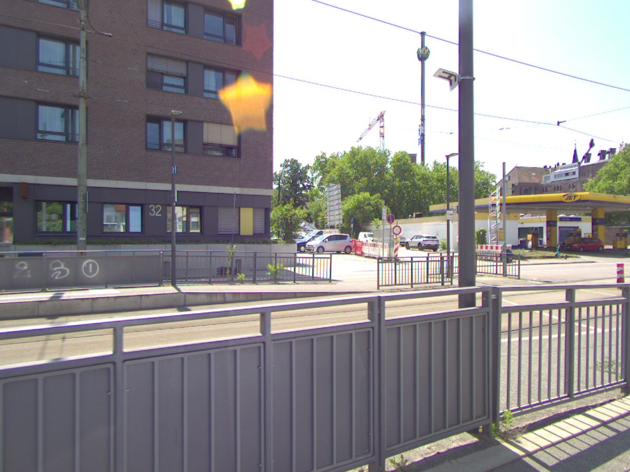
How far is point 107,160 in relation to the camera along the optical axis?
2002 cm

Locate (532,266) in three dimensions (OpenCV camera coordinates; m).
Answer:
(10.16, 1.38, 21.67)

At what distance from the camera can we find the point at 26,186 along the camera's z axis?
18369mm

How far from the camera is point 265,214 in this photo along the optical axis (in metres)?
24.6

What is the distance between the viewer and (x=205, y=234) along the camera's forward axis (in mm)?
22592

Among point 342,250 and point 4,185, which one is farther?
point 342,250

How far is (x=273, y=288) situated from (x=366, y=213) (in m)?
61.5

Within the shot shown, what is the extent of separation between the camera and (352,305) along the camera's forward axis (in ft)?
32.5

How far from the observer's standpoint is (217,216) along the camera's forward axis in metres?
23.1

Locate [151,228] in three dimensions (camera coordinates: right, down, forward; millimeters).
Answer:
(-7950, -352, 21252)

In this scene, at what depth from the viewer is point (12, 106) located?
1813 centimetres

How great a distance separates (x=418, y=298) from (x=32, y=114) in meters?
17.9

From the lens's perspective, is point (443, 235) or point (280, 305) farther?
point (443, 235)

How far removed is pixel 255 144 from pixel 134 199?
6.99 m

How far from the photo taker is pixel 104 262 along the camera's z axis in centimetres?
1140

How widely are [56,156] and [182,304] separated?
13391 millimetres

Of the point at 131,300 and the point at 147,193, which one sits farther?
the point at 147,193

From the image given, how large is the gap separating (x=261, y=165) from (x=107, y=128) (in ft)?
26.0

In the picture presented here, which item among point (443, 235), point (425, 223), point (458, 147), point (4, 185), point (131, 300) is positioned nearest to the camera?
point (458, 147)

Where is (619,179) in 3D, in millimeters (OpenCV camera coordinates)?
(53774, -9609, 82414)

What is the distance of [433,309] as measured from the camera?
9.61 metres

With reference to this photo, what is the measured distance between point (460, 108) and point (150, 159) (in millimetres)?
20301

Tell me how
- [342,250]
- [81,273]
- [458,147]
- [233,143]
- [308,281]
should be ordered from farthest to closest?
1. [342,250]
2. [233,143]
3. [308,281]
4. [81,273]
5. [458,147]
